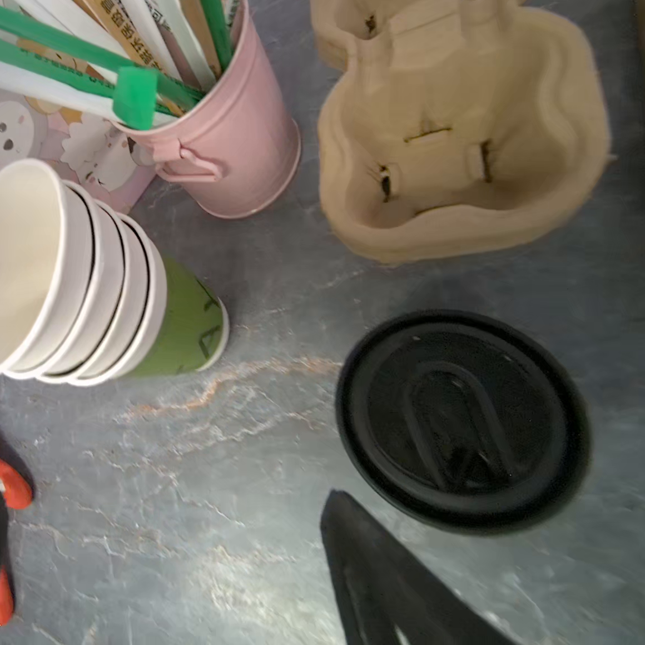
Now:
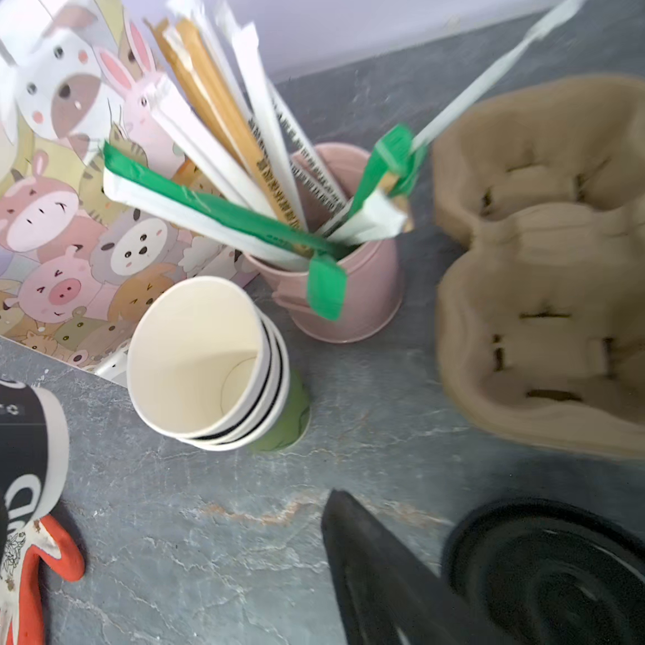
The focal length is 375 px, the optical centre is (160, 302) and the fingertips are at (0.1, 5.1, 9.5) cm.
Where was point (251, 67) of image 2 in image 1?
out of view
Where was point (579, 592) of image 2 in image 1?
[447, 385]
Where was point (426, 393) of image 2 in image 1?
[326, 246]
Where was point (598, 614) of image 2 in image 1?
[464, 400]
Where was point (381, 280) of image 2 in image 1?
[265, 128]
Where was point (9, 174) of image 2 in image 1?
out of view
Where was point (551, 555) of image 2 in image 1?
[422, 358]
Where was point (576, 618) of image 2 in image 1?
[448, 409]
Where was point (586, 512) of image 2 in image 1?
[457, 312]
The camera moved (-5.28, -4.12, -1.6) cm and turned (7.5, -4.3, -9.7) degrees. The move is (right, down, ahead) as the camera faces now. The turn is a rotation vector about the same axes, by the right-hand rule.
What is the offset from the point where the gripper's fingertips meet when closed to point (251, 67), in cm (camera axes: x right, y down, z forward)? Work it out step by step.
In image 1: out of view, so can't triangulate
Estimated depth ~ 19.1 cm
Right of the camera ~ 4.6 cm
Down from the camera ~ -11.2 cm
From the fingertips = (right, down, depth) - fingertips = (4.6, -11.2, 19.1) - (0.1, 5.1, 9.5) = (4.5, -16.3, 9.6) cm
Would the fingertips close on that exact spot? no
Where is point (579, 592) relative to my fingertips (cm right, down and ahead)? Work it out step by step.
In image 1: (447, 385)
Lens distortion: small
Without the rotation = (447, 385) rotated by (-7.5, 4.3, 9.7) degrees = (485, 502)
Disparity in x = 485 - 579 = -94 px
Pixels from centre = 485 - 160 = 325 px
Depth = (focal length * move right - pixels from centre * move ahead) / disparity = (375 * (-5.28) - 325 * (-1.6)) / (-94) = (-1980 - (-520)) / (-94) = -1460 / (-94) = 15.5 cm
Right of the camera ~ 17.4 cm
Down from the camera ~ 11.3 cm
From the fingertips = (right, down, depth) - fingertips = (17.4, 11.3, 15.5) - (0.1, 5.1, 9.5) = (17.3, 6.2, 6.0) cm
Would the fingertips close on that exact spot? no
